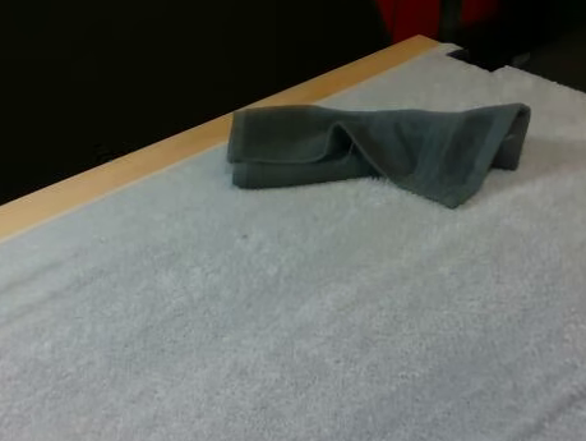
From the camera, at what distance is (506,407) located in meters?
0.443

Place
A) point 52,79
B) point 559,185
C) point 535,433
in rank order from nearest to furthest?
1. point 535,433
2. point 559,185
3. point 52,79

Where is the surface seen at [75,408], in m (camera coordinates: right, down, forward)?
(-0.131, 0.114, 0.479)

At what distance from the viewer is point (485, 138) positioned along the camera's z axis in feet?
2.110

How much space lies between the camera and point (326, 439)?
440mm

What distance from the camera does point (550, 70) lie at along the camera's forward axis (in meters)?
0.823

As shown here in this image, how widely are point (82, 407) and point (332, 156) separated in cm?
30.0

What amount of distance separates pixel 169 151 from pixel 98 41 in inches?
10.16

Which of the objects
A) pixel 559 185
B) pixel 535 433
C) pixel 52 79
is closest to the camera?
pixel 535 433

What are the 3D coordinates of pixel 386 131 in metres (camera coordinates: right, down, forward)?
(0.081, -0.078, 0.675)

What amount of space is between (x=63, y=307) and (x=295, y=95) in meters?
0.345

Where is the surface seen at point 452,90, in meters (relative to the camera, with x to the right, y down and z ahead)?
(0.153, -0.125, 0.741)

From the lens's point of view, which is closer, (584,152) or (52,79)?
(584,152)

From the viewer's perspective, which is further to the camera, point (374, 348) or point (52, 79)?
point (52, 79)

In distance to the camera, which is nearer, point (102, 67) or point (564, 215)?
point (564, 215)

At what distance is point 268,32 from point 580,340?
27.47 inches

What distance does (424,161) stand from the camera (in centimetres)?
65.1

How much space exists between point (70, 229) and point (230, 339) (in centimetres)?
19.5

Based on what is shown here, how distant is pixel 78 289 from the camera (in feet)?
1.873

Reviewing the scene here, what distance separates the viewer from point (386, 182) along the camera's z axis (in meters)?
0.638

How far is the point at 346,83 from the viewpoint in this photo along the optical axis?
2.632 feet

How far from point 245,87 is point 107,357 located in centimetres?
57.0

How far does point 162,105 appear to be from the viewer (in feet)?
3.177
